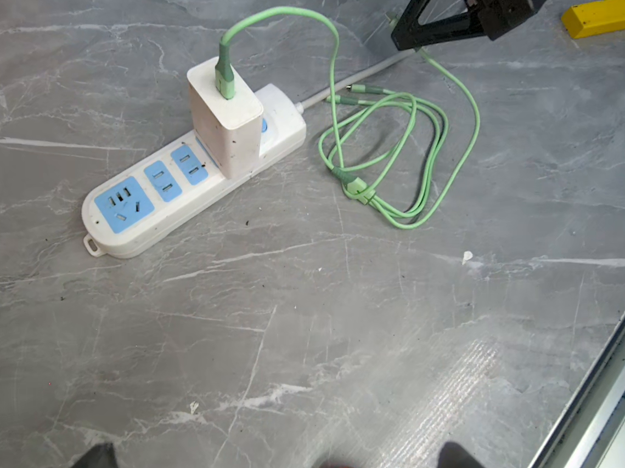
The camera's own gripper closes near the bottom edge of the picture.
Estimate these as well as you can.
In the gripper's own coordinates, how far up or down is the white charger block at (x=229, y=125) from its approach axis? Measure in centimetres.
5 centimetres up

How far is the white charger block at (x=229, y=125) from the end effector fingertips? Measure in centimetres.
19 centimetres

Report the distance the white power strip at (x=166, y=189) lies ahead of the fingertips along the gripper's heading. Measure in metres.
0.21 metres

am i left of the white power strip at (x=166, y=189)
no

